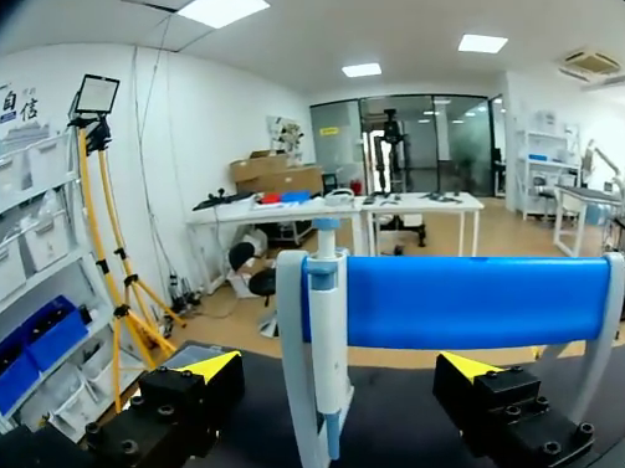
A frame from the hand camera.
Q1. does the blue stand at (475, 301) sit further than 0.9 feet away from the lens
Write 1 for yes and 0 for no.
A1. 0

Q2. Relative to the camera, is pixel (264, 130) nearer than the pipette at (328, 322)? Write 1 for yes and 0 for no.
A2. 0

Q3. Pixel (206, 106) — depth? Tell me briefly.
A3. Looks like 8.9 feet.

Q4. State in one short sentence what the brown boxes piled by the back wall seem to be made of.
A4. They seem to be made of cardboard.

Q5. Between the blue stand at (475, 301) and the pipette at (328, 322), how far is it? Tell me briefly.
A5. Close to 0.3 feet.

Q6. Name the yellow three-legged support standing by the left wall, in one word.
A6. Tripod

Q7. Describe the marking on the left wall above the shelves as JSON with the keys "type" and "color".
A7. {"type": "Chinese characters", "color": "dark"}

